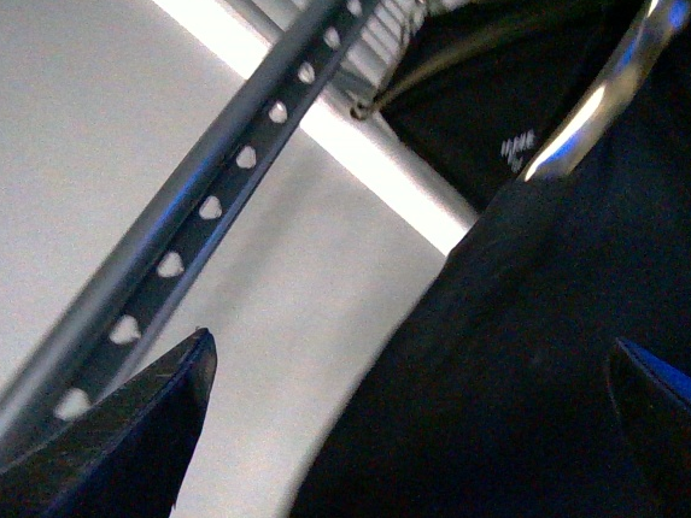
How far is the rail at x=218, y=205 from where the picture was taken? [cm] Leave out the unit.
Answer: 40.4
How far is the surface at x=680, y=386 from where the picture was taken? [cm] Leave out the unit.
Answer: 8.1
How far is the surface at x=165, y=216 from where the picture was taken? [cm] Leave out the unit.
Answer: 37.2
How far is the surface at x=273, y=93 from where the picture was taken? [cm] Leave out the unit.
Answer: 44.9
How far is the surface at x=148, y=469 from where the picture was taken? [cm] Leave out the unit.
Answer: 7.8
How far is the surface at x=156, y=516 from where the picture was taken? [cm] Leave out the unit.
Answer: 8.2
